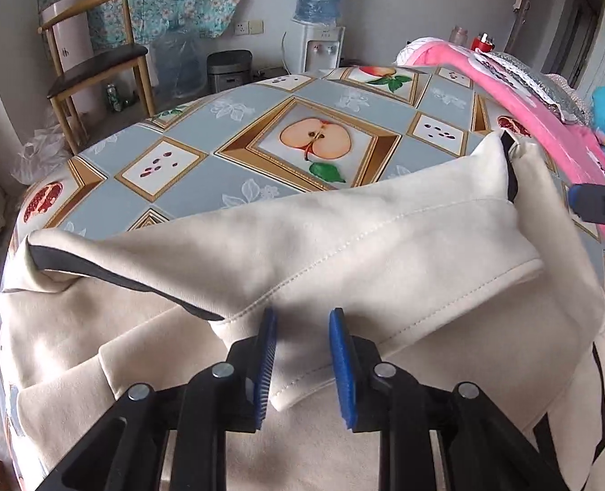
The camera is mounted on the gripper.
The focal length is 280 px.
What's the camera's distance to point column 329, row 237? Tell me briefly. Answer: The depth is 0.133 meters.
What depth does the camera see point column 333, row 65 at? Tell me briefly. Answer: The camera is 1.404 meters from point column 333, row 65.
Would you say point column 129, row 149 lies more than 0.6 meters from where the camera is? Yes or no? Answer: no
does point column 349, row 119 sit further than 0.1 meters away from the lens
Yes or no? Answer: yes
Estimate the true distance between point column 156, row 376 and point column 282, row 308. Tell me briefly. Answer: Just about 0.069 meters.
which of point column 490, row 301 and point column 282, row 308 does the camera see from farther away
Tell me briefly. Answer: The farther one is point column 490, row 301.
